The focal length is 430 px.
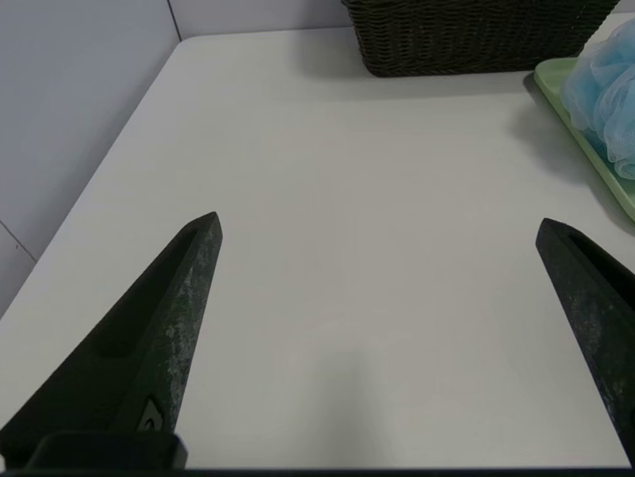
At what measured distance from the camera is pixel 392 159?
0.361 meters

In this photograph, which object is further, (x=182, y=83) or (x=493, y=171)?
(x=182, y=83)

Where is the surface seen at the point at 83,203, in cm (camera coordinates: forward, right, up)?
(35.9, -19.0, 2.8)

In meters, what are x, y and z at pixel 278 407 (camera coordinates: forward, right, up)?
(0.221, -0.020, -0.087)

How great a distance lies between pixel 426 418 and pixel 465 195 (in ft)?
0.576

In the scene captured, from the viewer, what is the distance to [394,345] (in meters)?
0.238

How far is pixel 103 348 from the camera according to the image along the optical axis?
3.06 inches

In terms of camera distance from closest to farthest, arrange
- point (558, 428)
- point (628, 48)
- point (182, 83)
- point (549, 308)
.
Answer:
1. point (558, 428)
2. point (549, 308)
3. point (628, 48)
4. point (182, 83)

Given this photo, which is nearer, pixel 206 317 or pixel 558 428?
pixel 558 428

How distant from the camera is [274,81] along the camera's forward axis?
1.593 feet

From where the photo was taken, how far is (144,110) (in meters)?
0.467

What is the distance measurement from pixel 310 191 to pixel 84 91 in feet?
0.778

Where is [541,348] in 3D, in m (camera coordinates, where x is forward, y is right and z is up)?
(0.226, 0.124, -0.061)

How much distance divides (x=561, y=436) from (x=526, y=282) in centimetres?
9.4

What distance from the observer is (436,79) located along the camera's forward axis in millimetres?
456

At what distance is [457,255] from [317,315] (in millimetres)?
101

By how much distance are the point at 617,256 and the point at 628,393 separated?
23.0 cm

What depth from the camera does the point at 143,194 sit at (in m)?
0.360

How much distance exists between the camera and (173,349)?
8.8 cm

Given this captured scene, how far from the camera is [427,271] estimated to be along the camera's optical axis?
27.3 cm

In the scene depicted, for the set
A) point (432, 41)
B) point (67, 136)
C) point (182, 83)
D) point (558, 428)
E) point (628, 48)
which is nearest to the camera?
point (558, 428)

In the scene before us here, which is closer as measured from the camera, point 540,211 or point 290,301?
point 290,301

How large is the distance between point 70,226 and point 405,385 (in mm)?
279
